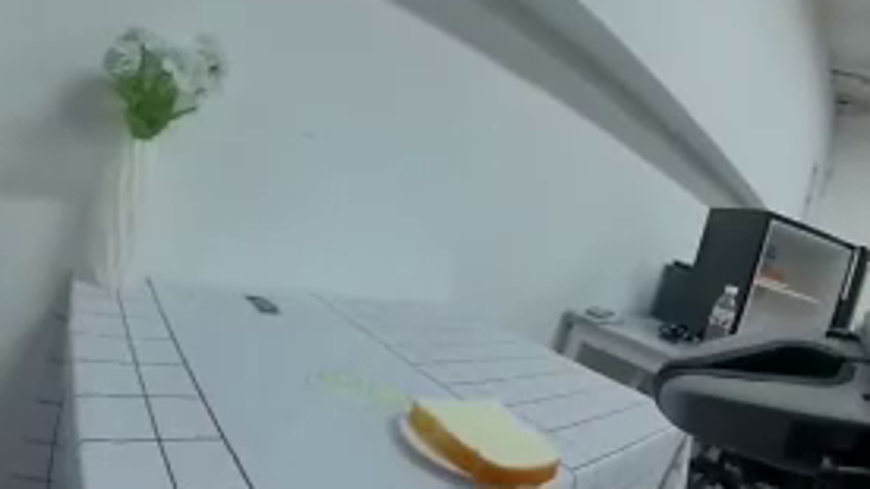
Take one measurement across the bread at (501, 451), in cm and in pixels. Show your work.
True size ≈ 13.3 cm
Edge pixels: (427, 402), (545, 481)
Size in the image = √((545 - 427)² + (481 - 402)²) = 142 px
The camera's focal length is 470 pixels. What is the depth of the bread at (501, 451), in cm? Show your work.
Distance from the camera = focal length · true size / size in the image = 470 · 13.3 / 142 = 44.0 cm
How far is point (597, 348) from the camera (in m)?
1.47
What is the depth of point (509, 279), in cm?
119.9
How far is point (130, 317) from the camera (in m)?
0.51
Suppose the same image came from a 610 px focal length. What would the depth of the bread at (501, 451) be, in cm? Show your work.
Distance from the camera = focal length · true size / size in the image = 610 · 13.3 / 142 = 57.1 cm
